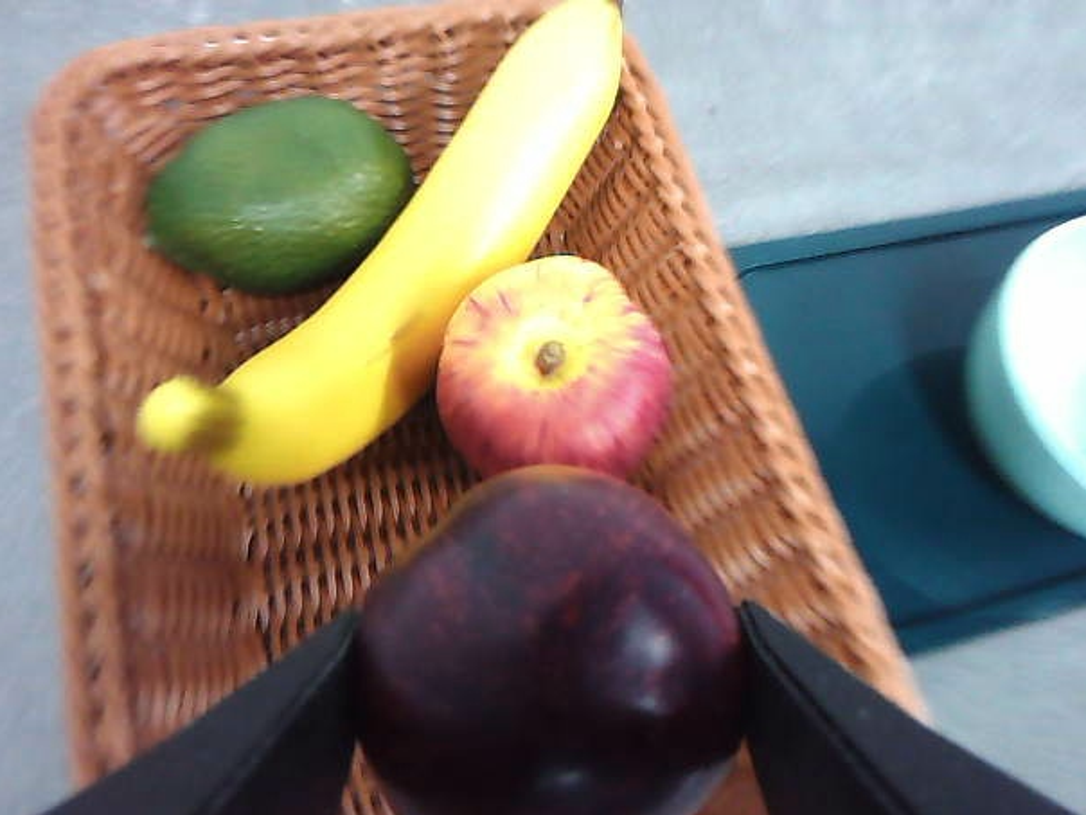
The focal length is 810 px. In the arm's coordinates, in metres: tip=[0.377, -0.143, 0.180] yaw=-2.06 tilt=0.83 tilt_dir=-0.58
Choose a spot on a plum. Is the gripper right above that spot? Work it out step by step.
Plum: pixel (552, 664)
Spot straight below the gripper: (559, 629)
Offset right in the image: about -0.004 m
Offset up in the image: about -0.010 m
Image right, in the arm's axes = (cos(yaw), sin(yaw)) = (cos(-2.06), sin(-2.06)) = (-0.470, -0.883)
Image up, in the arm's axes = (-sin(yaw), cos(yaw)) = (0.883, -0.470)
Move = offset right * image right + offset up * image up = -0.004 * (-0.470, -0.883) + (-0.010) * (0.883, -0.470) = (-0.007, 0.008) m
New position = tip + move = (0.377, -0.143) + (-0.007, 0.008) = (0.370, -0.135) m
Distance to move = sqrt((-0.007)^2 + 0.008^2) = 0.011 m
Lined up (within 0.02 m)? 0.011 < 0.02, so yes
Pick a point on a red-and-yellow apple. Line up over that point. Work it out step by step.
Red-and-yellow apple: pixel (552, 366)
Spot straight below the gripper: (559, 629)
Offset right in the image: about 0.006 m
Offset up in the image: about 0.088 m
Image right, in the arm's axes = (cos(yaw), sin(yaw)) = (cos(-2.06), sin(-2.06)) = (-0.470, -0.883)
Image up, in the arm's axes = (-sin(yaw), cos(yaw)) = (0.883, -0.470)
Move = offset right * image right + offset up * image up = 0.006 * (-0.470, -0.883) + 0.088 * (0.883, -0.470) = (0.075, -0.047) m
New position = tip + move = (0.377, -0.143) + (0.075, -0.047) = (0.452, -0.190) m
Distance to move = sqrt(0.075^2 + (-0.047)^2) = 0.089 m
Lined up already (within 0.02 m)? 0.089 >= 0.02, so no
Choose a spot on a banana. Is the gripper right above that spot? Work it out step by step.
Banana: pixel (405, 270)
Spot straight below the gripper: (559, 629)
Offset right in the image: about -0.039 m
Offset up in the image: about 0.130 m
Image right, in the arm's axes = (cos(yaw), sin(yaw)) = (cos(-2.06), sin(-2.06)) = (-0.470, -0.883)
Image up, in the arm's axes = (-sin(yaw), cos(yaw)) = (0.883, -0.470)
Move = offset right * image right + offset up * image up = -0.039 * (-0.470, -0.883) + 0.130 * (0.883, -0.470) = (0.133, -0.027) m
New position = tip + move = (0.377, -0.143) + (0.133, -0.027) = (0.510, -0.170) m
Distance to move = sqrt(0.133^2 + (-0.027)^2) = 0.136 m
Lined up (within 0.02 m)? 0.136 >= 0.02, so no
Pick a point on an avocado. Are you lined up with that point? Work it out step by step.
Avocado: pixel (279, 191)
Spot straight below the gripper: (559, 629)
Offset right in the image: about -0.078 m
Offset up in the image: about 0.152 m
Image right, in the arm's axes = (cos(yaw), sin(yaw)) = (cos(-2.06), sin(-2.06)) = (-0.470, -0.883)
Image up, in the arm's axes = (-sin(yaw), cos(yaw)) = (0.883, -0.470)
Move = offset right * image right + offset up * image up = -0.078 * (-0.470, -0.883) + 0.152 * (0.883, -0.470) = (0.171, -0.003) m
New position = tip + move = (0.377, -0.143) + (0.171, -0.003) = (0.548, -0.146) m
Distance to move = sqrt(0.171^2 + (-0.003)^2) = 0.171 m
Lined up (within 0.02 m)? 0.171 >= 0.02, so no
